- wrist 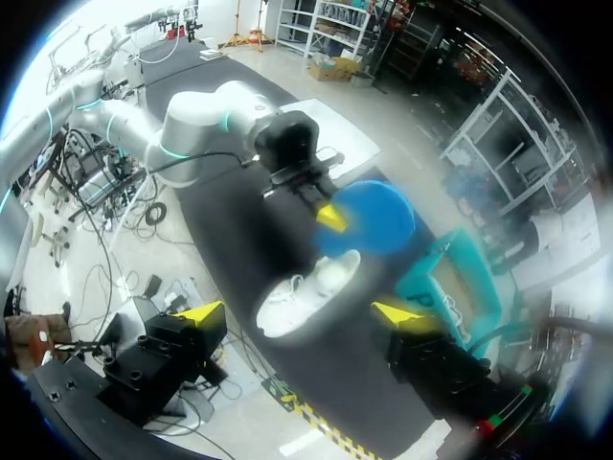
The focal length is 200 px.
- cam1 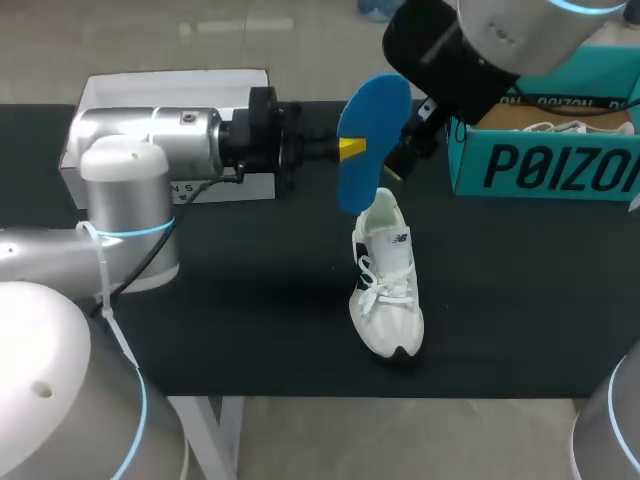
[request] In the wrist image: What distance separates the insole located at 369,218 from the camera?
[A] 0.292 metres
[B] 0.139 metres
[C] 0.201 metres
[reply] C
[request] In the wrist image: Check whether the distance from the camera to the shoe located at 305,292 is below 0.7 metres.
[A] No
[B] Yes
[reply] B
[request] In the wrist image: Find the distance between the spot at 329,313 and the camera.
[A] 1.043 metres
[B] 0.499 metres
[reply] B
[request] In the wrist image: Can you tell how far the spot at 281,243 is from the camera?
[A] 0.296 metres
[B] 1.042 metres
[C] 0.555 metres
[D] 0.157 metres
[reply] C
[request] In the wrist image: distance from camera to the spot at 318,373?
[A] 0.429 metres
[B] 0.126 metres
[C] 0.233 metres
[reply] A
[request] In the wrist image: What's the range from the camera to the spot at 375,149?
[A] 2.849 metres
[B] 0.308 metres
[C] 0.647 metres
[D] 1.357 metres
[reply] C
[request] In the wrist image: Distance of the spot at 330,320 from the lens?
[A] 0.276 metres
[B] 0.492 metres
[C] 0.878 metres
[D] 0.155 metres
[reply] B
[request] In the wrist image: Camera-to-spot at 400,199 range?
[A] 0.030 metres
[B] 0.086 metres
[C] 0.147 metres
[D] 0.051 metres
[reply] C
